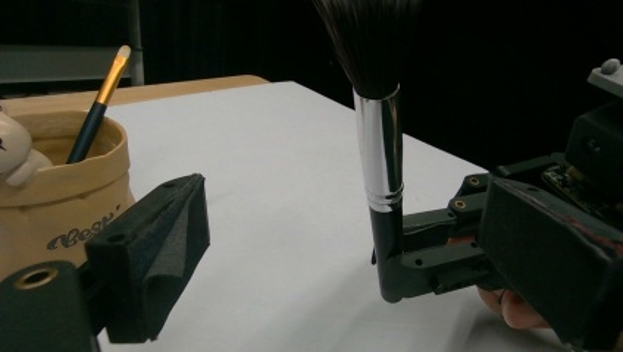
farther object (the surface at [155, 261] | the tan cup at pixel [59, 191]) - the tan cup at pixel [59, 191]
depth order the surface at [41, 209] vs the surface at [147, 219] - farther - the surface at [41, 209]
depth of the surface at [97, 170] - 170 mm
